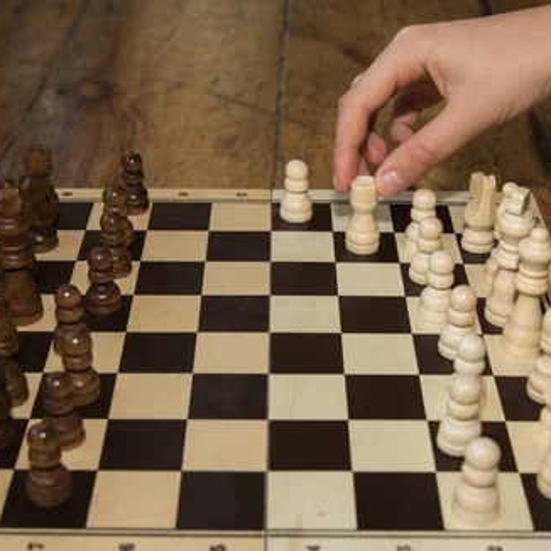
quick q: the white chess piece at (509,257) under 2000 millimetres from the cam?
yes
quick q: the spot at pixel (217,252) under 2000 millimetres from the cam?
yes
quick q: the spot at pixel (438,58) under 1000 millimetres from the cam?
yes
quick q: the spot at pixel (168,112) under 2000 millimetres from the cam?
yes
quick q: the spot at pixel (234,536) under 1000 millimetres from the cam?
yes
